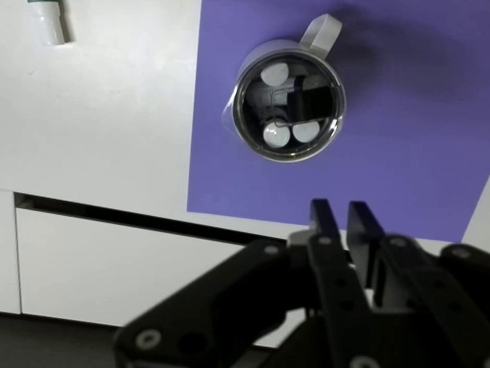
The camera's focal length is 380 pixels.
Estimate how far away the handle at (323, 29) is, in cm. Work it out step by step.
Physical size ≈ 2.9 cm
Endpoints: (311, 51), (331, 16)
Apparent size = √((331 − 311)² + (51 − 16)²) = 40 px
Depth = focal length × physical size ÷ apparent size = 380 × 2.9 ÷ 40 = 27.6 cm
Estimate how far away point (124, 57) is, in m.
0.357
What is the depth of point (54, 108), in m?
0.375
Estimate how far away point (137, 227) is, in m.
0.439
